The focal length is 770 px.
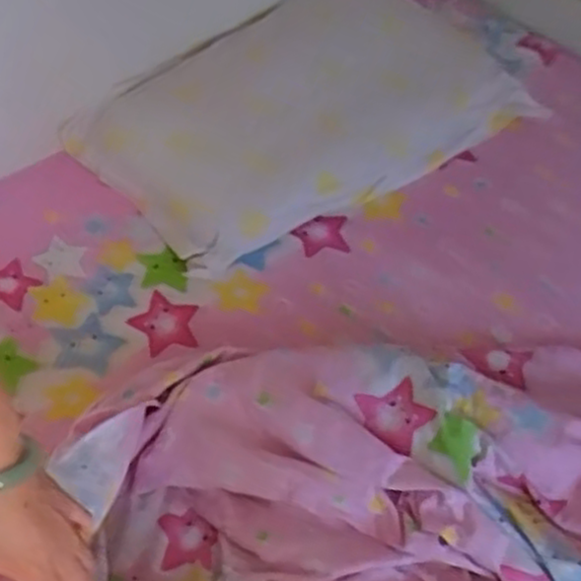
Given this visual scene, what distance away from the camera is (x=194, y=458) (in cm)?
91.2

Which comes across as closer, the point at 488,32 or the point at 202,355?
the point at 202,355

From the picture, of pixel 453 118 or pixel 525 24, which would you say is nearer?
pixel 453 118

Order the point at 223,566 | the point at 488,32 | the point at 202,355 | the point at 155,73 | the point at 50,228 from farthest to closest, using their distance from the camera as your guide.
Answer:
the point at 488,32
the point at 155,73
the point at 50,228
the point at 202,355
the point at 223,566

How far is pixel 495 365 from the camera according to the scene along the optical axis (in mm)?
1060

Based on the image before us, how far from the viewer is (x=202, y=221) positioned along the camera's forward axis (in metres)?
1.157

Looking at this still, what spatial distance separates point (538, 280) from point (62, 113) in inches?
31.23

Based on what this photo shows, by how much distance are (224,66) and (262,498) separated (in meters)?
0.736

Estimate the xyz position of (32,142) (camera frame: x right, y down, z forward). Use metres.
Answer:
(-0.419, -0.239, 1.223)

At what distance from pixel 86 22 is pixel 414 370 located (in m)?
0.763

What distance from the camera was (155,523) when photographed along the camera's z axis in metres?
0.915

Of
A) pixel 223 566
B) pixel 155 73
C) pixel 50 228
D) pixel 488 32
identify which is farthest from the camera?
pixel 488 32

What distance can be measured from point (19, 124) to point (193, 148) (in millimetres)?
283

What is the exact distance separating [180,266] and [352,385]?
1.107 feet

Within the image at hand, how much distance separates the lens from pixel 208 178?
122.5cm

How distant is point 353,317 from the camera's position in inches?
44.16

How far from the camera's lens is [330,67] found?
1274 mm

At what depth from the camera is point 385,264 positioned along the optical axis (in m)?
1.181

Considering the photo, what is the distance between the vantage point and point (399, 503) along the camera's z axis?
91.8 centimetres

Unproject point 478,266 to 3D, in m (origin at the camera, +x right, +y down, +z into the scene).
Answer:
(0.279, -0.034, 1.201)

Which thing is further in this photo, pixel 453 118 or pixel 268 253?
pixel 453 118

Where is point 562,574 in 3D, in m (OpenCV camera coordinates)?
(0.288, 0.305, 0.855)

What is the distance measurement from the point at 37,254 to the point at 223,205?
0.951ft
